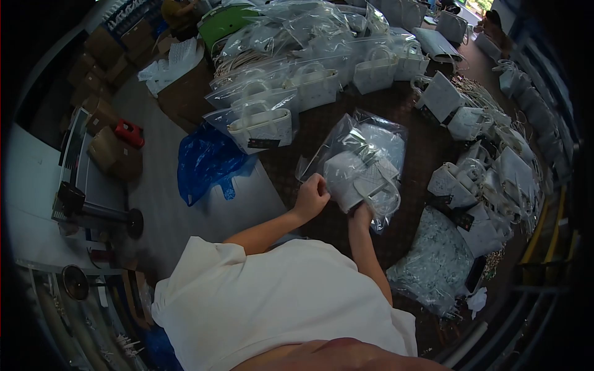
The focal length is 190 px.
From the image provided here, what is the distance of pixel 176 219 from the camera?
1.376 m

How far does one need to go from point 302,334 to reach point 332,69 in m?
0.744

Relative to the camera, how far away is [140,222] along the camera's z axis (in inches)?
55.76

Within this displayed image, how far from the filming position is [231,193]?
4.817ft

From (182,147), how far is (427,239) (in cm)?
173.7

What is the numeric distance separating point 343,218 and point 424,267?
1.103 ft

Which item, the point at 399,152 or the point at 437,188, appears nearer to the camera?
the point at 437,188

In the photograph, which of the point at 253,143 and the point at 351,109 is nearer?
the point at 253,143

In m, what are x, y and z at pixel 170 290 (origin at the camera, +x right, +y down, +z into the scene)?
(-0.137, 0.114, 0.150)

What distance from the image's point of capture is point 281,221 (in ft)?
1.407

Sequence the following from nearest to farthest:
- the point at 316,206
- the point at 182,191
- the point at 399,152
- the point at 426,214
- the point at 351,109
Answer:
1. the point at 316,206
2. the point at 426,214
3. the point at 399,152
4. the point at 351,109
5. the point at 182,191

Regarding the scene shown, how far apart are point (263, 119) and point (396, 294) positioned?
741mm

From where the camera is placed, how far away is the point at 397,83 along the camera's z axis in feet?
2.361

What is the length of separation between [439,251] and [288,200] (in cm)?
57.2

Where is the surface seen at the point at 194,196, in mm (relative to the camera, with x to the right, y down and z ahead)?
(-815, 85, 1366)

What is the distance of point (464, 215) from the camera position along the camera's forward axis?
46.3 cm

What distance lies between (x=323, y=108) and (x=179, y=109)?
1.093m

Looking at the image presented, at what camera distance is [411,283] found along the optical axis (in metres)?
0.474

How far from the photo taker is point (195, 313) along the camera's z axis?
0.455 ft

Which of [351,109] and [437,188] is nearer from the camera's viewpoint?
[437,188]

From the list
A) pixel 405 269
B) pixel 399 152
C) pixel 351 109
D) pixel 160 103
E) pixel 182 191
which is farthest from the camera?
pixel 182 191

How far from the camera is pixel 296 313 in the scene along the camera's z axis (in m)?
0.172

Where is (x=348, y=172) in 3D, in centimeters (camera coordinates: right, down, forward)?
(13.2, -3.5, 46.7)
